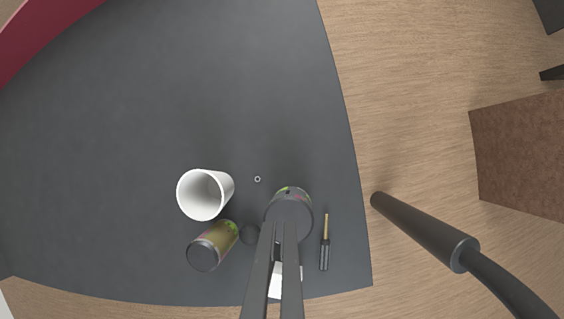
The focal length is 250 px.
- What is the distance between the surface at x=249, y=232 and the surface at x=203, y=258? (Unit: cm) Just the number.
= 11
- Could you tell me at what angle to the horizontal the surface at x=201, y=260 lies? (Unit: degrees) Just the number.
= 0
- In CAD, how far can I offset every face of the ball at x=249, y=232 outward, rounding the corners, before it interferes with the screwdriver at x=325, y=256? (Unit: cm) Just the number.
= 11
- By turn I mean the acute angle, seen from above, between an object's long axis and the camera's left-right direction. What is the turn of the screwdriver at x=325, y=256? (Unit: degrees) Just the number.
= 90
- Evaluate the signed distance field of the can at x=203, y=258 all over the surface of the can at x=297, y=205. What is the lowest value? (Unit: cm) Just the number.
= 7
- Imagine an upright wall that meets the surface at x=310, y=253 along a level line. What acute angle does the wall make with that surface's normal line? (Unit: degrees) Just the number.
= 0
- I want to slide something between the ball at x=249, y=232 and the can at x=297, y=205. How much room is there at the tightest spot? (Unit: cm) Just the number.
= 3
